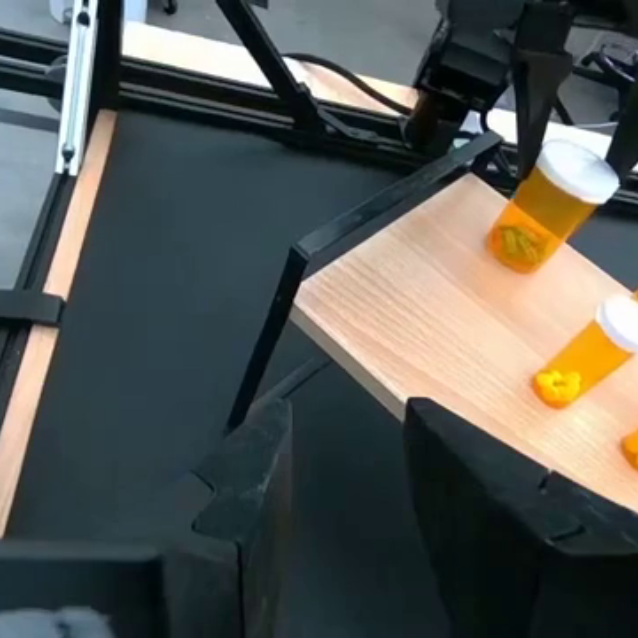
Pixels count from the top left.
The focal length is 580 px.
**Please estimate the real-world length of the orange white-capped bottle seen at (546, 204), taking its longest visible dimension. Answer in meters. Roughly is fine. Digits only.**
0.07

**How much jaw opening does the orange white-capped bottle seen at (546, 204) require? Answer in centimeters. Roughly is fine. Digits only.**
4

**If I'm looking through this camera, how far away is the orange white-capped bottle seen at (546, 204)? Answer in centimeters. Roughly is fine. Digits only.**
31

